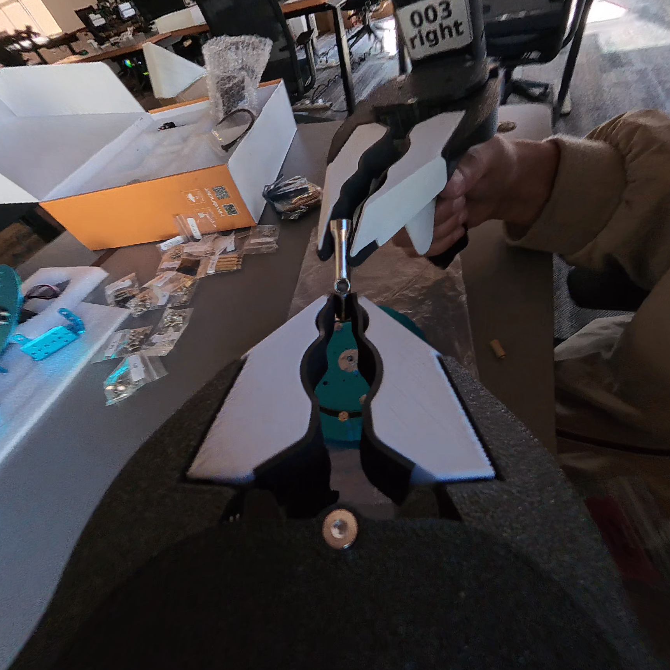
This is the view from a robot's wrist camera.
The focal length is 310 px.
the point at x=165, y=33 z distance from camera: 220.2 cm.
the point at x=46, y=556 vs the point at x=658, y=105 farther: The point at x=658, y=105.
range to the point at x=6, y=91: 62.5 cm.
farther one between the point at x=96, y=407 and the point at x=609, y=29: The point at x=609, y=29.
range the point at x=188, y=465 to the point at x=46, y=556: 27.7 cm.
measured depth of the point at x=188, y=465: 6.7 cm.
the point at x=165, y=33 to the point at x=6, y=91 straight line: 235.7 cm.
